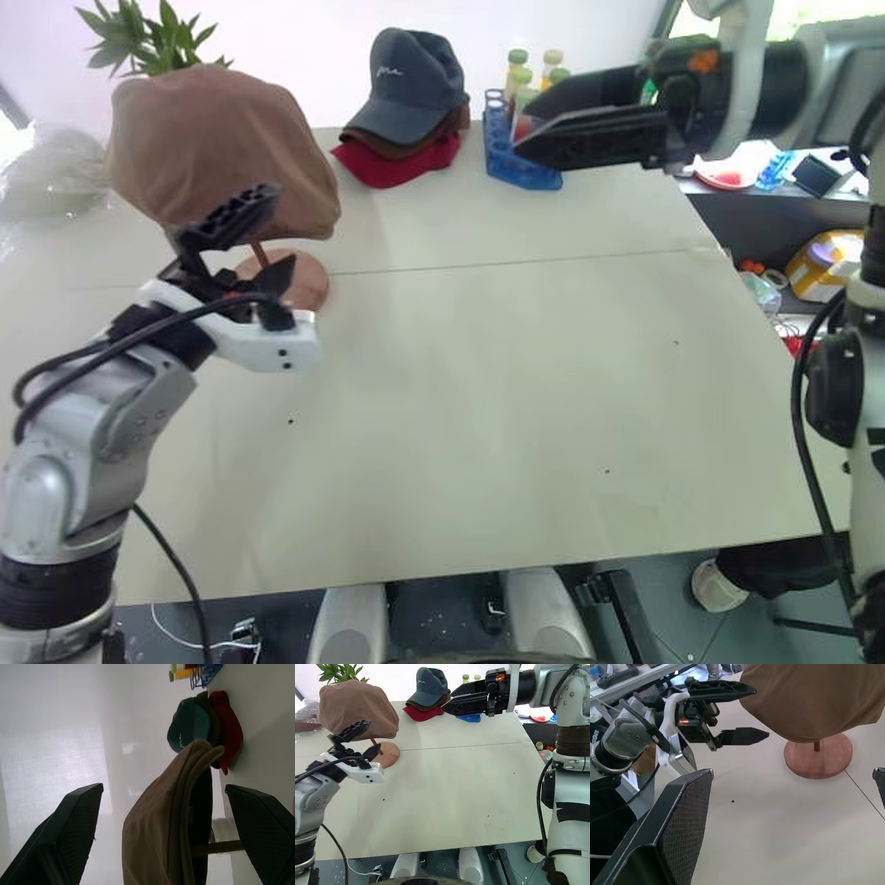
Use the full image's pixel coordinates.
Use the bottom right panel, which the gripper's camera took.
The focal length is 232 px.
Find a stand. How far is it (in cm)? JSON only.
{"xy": [818, 755], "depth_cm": 47.6}
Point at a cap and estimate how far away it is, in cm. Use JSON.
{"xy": [827, 675], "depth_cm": 29.3}
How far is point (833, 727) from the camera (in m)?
0.32
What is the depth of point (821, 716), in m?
0.30
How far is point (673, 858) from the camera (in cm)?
6.3
